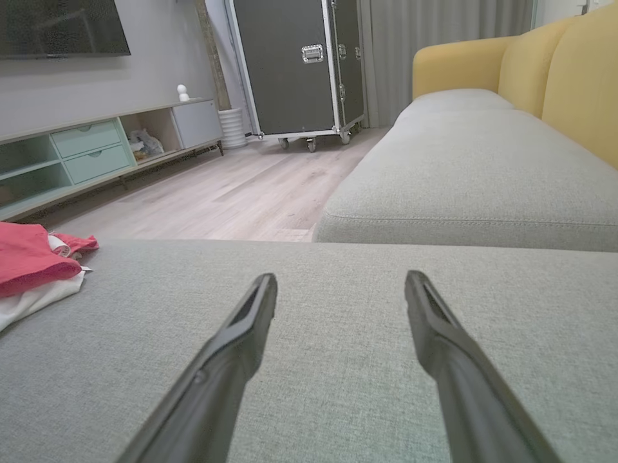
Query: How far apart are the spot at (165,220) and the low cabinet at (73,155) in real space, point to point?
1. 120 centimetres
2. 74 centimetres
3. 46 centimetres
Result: 2.
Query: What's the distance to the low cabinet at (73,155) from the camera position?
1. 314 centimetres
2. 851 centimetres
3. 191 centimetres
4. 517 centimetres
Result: 3.
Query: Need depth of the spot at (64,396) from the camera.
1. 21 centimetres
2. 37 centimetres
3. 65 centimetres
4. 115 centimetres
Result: 1.
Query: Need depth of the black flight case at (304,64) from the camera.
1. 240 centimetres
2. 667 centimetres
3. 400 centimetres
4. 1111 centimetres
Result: 1.
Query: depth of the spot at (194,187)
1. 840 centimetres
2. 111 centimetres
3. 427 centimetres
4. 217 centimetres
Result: 4.
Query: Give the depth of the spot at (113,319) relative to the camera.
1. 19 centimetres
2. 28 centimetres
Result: 2.
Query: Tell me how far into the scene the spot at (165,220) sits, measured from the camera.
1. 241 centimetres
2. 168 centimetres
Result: 2.
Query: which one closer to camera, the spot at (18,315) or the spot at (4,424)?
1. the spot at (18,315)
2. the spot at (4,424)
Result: 2.
